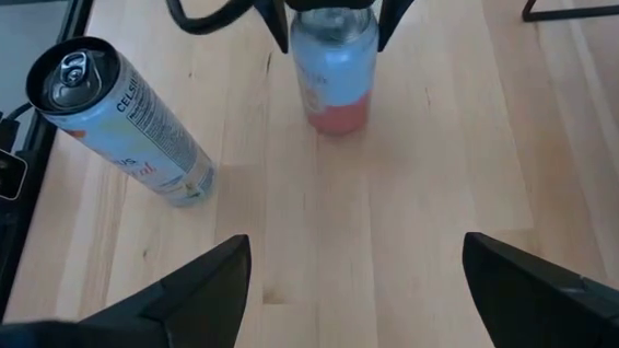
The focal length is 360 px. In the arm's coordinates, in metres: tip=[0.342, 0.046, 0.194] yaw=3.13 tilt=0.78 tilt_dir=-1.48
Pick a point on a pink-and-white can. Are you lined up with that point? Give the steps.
Pink-and-white can: pixel (334, 66)
Going straight down, the gripper lands at: (360, 319)
Gap right in the picture: about -0.012 m
Gap up in the picture: about 0.159 m
Picture right, in the arm's axes = (cos(yaw), sin(yaw)) = (cos(3.13), sin(3.13)) = (-1.000, 0.012)
Picture up, in the arm's axes = (-sin(yaw), cos(yaw)) = (-0.012, -1.000)
Move = gap right * picture right + gap up * picture up = -0.012 * (-1.000, 0.012) + 0.159 * (-0.012, -1.000) = (0.010, -0.159) m
New position = tip + move = (0.342, 0.046) + (0.010, -0.159) = (0.352, -0.113) m
Distance to move = sqrt(0.010^2 + (-0.159)^2) = 0.159 m
Lined up (within 0.02 m)? 0.159 >= 0.02, so no
